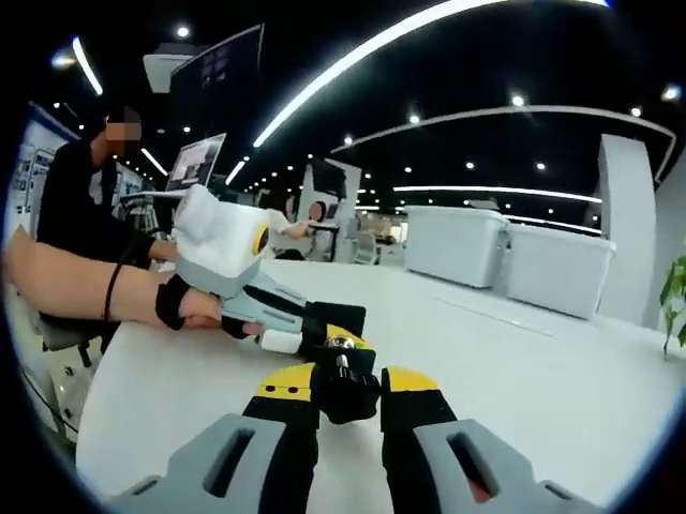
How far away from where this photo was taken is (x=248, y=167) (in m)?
4.733

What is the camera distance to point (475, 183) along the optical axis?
449.0 cm

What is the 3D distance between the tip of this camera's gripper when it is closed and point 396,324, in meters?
0.199

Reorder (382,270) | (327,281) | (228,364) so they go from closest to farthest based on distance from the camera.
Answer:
(228,364), (327,281), (382,270)

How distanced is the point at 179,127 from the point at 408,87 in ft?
14.195

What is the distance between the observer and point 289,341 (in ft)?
0.550

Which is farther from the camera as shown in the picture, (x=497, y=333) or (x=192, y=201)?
(x=497, y=333)

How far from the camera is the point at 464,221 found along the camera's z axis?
2.406 ft

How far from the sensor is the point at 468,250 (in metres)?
0.735

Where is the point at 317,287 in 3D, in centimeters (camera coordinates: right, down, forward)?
(-7.3, 6.1, 46.8)

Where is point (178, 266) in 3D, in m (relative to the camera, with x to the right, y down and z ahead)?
(-0.136, 0.006, 0.139)

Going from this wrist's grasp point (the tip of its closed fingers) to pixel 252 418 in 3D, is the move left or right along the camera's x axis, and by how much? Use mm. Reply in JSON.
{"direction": "left", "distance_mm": 45}

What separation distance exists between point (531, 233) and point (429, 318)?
488mm

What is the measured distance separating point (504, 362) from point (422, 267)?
724 mm

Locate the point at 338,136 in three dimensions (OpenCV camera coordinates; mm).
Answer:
(-298, -2478, 4133)

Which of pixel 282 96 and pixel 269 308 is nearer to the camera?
pixel 269 308

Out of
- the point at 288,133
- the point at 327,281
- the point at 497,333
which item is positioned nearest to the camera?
the point at 497,333

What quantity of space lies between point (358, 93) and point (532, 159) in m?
3.387

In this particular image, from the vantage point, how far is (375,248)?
3504mm

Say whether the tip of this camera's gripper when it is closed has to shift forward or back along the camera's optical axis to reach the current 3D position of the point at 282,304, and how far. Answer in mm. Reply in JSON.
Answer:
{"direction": "forward", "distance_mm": 73}

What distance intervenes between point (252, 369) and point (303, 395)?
4.24 inches

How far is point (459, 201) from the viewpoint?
499.7 cm

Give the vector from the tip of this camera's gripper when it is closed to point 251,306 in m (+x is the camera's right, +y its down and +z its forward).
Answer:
(-0.093, -0.016, 0.039)

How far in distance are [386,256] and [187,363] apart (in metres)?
3.249

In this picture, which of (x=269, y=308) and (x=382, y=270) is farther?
(x=382, y=270)

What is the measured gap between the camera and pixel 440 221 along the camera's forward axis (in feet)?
2.689

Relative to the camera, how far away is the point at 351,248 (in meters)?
3.702
